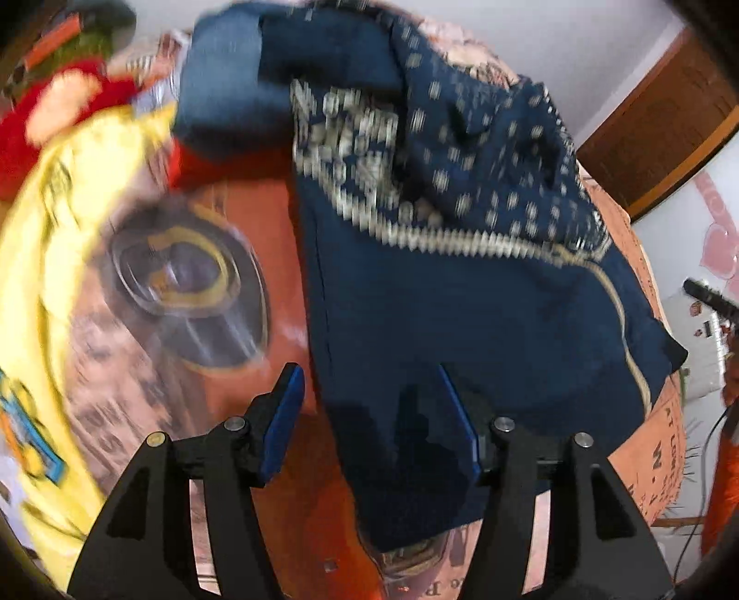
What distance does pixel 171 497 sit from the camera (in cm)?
4.4

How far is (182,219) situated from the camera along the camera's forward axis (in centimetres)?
16.9

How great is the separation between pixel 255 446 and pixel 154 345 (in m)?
0.12

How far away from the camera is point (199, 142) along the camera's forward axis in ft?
0.58

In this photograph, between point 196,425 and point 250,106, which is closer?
point 196,425

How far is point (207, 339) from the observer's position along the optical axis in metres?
0.15

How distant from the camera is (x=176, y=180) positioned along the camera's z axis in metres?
0.19

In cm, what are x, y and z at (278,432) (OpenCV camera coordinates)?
(-2.7, 4.0, 7.4)

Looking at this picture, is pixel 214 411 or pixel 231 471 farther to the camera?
pixel 214 411

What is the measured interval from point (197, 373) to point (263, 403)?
0.09 meters

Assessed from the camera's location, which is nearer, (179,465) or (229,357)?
(179,465)

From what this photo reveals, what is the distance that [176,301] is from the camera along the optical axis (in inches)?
5.77

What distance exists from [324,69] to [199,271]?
171 millimetres

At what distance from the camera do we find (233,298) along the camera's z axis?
0.16m

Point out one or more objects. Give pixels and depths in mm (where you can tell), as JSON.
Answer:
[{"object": "yellow garment", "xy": [69, 194]}, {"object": "navy sweater", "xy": [462, 300]}, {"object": "bed", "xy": [259, 221], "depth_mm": 190}]

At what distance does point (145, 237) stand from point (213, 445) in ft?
0.54

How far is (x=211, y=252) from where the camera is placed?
165 millimetres

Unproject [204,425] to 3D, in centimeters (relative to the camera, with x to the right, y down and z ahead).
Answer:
(-9.6, 7.5, 13.2)
